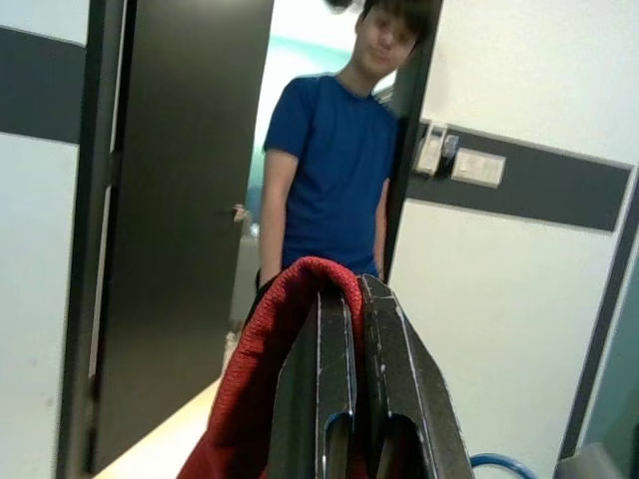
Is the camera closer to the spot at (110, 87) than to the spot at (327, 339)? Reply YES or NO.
NO

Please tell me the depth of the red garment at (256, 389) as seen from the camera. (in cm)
9.8

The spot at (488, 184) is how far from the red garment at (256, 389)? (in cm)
121.7

